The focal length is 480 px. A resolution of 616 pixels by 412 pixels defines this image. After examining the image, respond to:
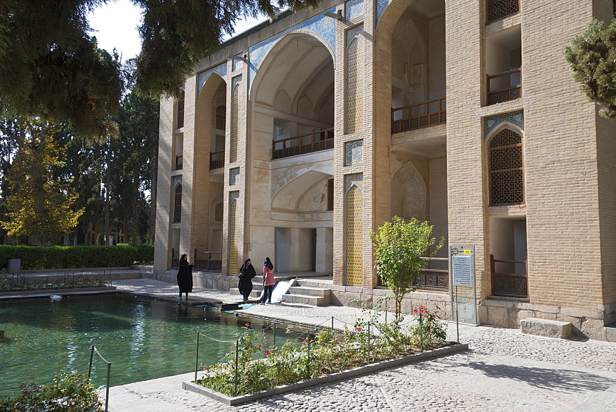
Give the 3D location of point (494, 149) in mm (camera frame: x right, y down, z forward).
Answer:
(4273, -1300, 11023)

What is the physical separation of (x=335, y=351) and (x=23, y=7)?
5.38 metres

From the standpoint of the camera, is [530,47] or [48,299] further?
[48,299]

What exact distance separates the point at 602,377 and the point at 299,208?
13.7 m

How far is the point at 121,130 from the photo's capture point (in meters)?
32.4

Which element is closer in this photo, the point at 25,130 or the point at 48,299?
the point at 48,299

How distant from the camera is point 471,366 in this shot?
6.86m

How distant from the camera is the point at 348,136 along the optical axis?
46.4ft

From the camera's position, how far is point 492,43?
11.6 metres

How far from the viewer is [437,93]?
16.1 metres

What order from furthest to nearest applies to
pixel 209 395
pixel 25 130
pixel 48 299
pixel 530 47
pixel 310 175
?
1. pixel 25 130
2. pixel 310 175
3. pixel 48 299
4. pixel 530 47
5. pixel 209 395

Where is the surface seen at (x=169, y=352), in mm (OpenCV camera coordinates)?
(-2394, 2523, 8329)

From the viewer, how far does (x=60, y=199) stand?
81.2 feet

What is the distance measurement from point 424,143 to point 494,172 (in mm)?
2970

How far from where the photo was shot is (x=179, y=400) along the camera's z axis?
5.12 metres

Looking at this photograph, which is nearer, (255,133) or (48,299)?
(48,299)

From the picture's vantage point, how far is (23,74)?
4.23m

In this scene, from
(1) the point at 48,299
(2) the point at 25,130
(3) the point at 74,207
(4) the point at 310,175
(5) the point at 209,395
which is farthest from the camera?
(3) the point at 74,207

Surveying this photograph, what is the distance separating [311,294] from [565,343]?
7.20m

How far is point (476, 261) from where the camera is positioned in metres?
10.9

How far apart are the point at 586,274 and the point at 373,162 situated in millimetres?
6021

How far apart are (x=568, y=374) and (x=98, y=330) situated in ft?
28.9

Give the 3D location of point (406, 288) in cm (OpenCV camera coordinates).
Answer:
(167, 139, 819)
